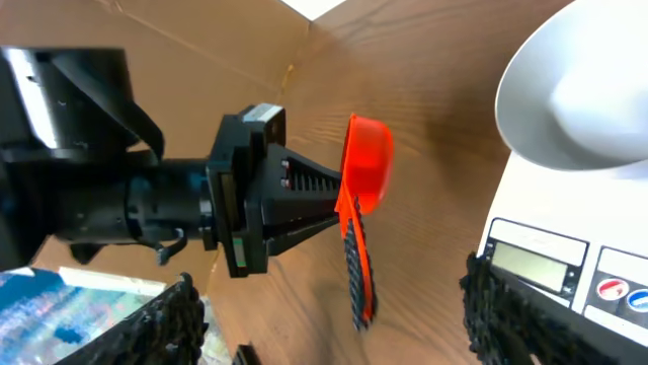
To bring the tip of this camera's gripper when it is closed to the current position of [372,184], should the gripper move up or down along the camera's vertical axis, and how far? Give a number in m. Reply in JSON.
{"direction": "up", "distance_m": 0.033}

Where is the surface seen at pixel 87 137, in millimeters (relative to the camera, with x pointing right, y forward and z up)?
(-127, 178, 24)

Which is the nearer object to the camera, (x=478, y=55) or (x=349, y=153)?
(x=349, y=153)

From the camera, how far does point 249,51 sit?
2.829 feet

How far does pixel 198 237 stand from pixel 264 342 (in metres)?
0.405

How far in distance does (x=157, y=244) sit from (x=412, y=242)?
25.3cm

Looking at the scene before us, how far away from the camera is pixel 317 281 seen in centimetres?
47.6

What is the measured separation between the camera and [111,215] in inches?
7.59

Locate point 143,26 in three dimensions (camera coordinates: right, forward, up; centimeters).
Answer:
(-40.9, 75.0, 35.4)

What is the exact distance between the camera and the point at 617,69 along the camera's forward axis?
211mm

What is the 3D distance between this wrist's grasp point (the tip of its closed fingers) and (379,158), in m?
0.111

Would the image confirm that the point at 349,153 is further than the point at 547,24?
No

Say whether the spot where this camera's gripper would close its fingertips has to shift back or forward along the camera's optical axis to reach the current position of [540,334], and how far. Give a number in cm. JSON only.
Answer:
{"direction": "back", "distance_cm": 2.6}

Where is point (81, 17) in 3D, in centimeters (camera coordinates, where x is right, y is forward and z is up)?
(-51.5, 70.0, 35.0)

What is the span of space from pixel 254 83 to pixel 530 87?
2.462 ft

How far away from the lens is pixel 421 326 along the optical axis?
313 millimetres

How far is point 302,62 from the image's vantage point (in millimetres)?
857

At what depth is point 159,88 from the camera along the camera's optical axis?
0.780 m

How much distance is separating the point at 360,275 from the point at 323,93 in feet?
1.973

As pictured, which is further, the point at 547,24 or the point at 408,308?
the point at 408,308

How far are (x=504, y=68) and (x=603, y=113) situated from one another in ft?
0.467

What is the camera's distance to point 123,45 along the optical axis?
739 mm

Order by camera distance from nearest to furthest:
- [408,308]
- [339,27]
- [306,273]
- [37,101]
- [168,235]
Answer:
[37,101] < [168,235] < [408,308] < [306,273] < [339,27]

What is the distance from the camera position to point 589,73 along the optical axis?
22.2cm

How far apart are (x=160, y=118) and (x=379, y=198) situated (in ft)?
2.446

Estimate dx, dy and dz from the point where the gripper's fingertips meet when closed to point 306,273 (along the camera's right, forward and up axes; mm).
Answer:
(-22, 414, -108)

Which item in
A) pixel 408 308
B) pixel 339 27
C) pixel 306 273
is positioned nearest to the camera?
pixel 408 308
